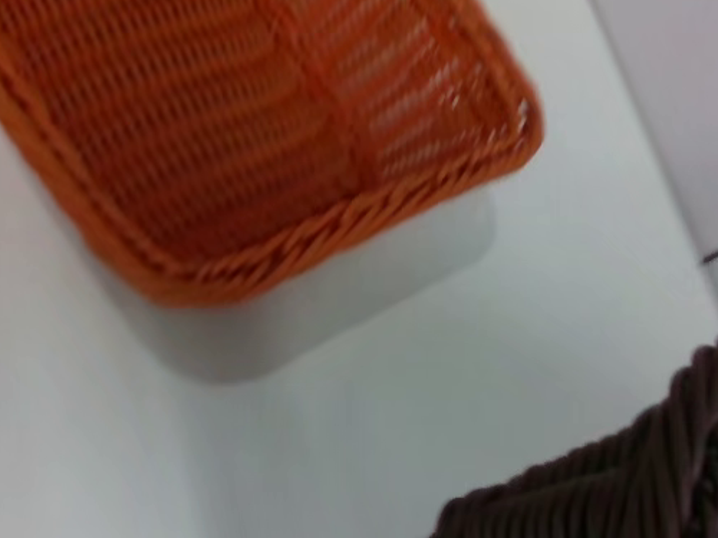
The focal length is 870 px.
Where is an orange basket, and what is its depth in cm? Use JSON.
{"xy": [233, 109], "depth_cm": 40.7}
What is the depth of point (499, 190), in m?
0.46
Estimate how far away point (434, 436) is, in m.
0.39
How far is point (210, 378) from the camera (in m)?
0.36
